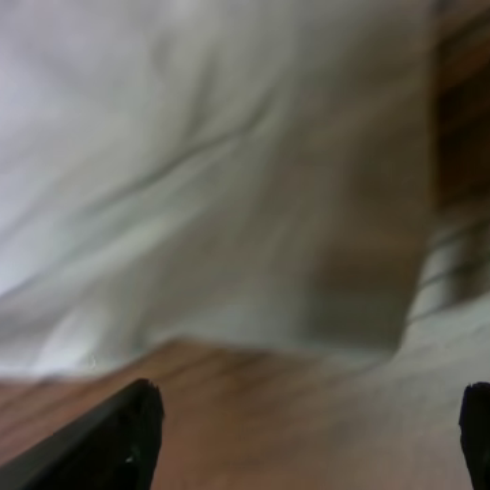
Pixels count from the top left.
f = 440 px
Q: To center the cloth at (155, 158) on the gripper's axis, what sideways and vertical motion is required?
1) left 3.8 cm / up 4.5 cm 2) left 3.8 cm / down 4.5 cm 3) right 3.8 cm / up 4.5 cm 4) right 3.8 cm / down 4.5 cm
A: 1)
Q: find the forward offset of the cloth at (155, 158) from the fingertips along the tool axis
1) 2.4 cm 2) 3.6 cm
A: 2)
